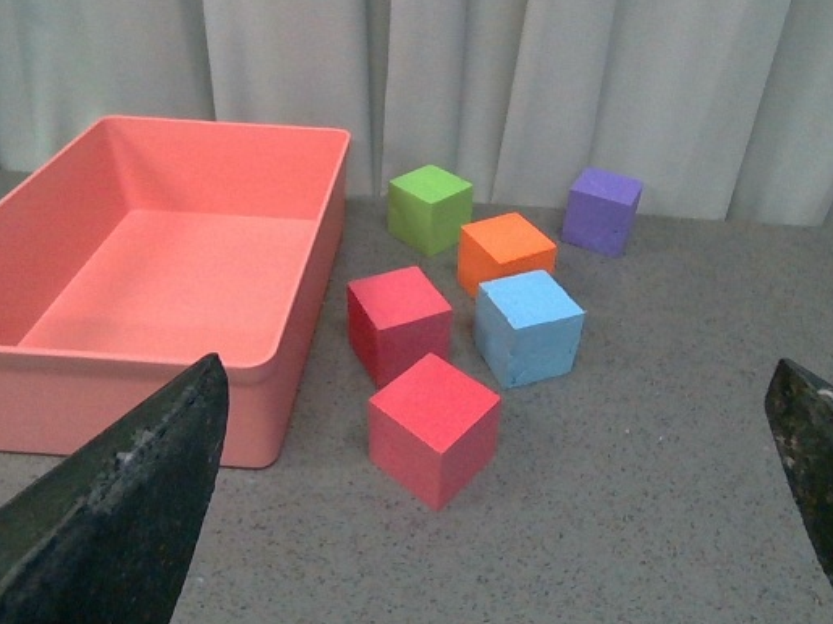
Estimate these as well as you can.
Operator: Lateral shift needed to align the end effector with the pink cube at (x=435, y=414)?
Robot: 0.8 cm left
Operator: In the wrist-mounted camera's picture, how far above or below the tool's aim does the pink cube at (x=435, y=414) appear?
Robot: 20.6 cm down
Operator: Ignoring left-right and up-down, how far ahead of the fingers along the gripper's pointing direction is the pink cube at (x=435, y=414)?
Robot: 21.1 cm
